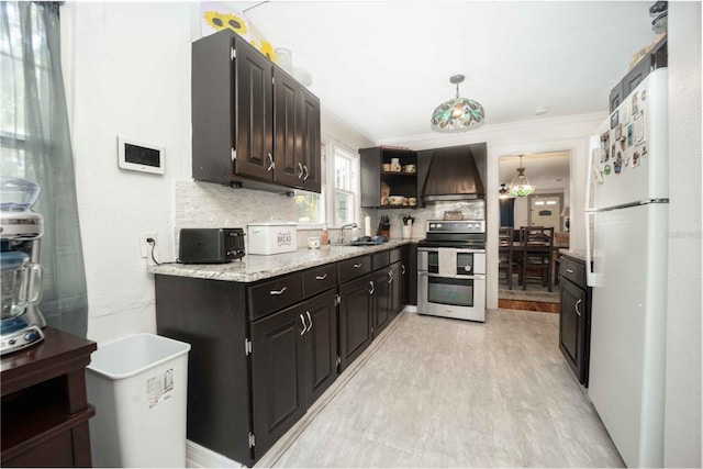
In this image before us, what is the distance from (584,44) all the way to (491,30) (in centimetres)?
81

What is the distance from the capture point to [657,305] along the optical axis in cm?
110

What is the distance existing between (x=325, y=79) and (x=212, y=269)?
214cm

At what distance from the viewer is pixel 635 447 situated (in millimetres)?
1192

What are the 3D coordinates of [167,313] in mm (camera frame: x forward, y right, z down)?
(1457, -950, 409)

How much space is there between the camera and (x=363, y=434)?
1572 millimetres

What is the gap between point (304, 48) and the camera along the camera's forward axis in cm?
219

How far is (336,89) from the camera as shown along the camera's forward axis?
2850mm

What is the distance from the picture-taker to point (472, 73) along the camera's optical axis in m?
2.55

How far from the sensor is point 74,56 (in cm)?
120

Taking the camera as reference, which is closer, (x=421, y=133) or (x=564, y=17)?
(x=564, y=17)

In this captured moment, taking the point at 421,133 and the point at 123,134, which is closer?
the point at 123,134

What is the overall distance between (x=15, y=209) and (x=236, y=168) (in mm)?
883

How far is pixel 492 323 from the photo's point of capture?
3377mm

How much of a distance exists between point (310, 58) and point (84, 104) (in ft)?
5.35

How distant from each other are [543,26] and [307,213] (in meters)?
2.46

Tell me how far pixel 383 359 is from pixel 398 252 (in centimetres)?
129

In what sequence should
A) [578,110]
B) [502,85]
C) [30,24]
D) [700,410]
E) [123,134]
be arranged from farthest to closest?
[578,110], [502,85], [123,134], [30,24], [700,410]

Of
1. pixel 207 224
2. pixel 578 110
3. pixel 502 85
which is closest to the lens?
pixel 207 224

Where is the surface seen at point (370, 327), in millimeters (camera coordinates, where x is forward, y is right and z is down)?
(2529, 172, 837)

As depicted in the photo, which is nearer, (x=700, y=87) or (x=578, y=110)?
(x=700, y=87)

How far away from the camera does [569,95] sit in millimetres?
3018

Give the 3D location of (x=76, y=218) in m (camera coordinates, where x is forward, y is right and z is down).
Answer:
(1.18, -1.15, -0.07)
